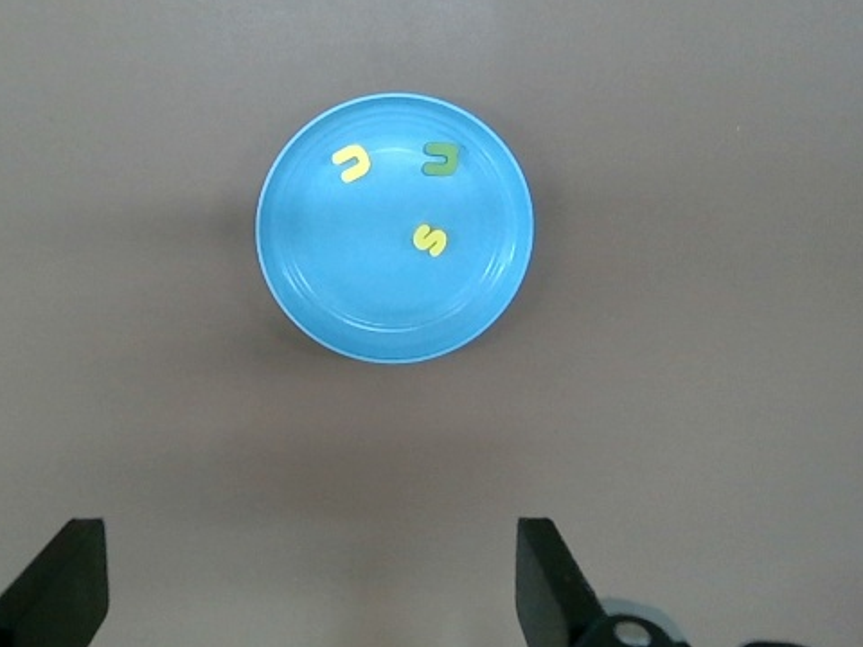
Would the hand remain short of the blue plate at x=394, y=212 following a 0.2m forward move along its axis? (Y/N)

Y

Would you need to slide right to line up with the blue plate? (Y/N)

Y

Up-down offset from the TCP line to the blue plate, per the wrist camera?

up 0.073m

